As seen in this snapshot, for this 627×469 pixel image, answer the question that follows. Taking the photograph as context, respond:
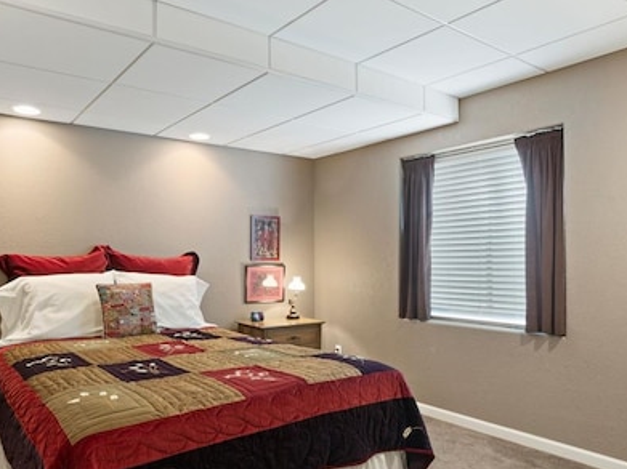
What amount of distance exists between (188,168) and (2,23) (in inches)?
84.2

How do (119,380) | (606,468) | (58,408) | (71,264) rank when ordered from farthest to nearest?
(71,264), (606,468), (119,380), (58,408)

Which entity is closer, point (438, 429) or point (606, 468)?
point (606, 468)

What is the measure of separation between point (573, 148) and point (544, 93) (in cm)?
42

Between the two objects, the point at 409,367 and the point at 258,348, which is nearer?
the point at 258,348

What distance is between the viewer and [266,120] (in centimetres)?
376

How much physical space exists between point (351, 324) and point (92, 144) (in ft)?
8.94

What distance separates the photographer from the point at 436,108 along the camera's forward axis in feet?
12.2

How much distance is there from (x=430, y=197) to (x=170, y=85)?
218cm

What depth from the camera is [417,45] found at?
9.74 ft

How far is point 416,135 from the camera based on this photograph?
4.22 meters

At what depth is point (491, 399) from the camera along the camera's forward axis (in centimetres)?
354

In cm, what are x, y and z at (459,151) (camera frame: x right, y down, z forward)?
(110, -62, 395)

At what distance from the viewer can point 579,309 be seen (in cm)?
314

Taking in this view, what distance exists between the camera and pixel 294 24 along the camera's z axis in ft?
8.94

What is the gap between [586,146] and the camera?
3.18 m

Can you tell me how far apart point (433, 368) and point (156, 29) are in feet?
10.1

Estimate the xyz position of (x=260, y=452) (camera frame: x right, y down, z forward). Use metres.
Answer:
(-0.21, 0.86, 1.88)

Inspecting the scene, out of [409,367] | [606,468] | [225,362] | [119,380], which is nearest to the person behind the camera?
[119,380]

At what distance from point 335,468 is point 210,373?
69 cm

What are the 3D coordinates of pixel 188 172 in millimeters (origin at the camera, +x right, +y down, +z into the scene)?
(-1089, -530, 4290)

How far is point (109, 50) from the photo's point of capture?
2512 mm

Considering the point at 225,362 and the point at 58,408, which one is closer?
the point at 58,408
